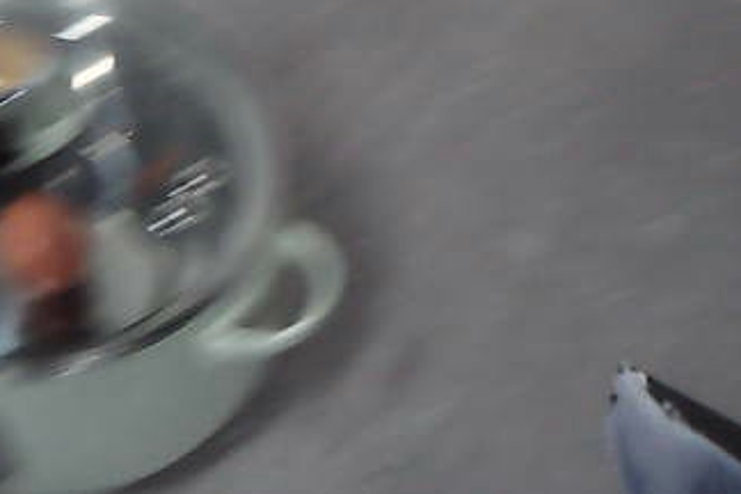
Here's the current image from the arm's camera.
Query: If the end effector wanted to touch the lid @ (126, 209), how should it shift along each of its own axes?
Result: 3.1 inches to the left, then 5.5 inches down, then 16.1 inches forward
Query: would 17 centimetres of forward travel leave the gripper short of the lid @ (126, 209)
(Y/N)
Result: Y
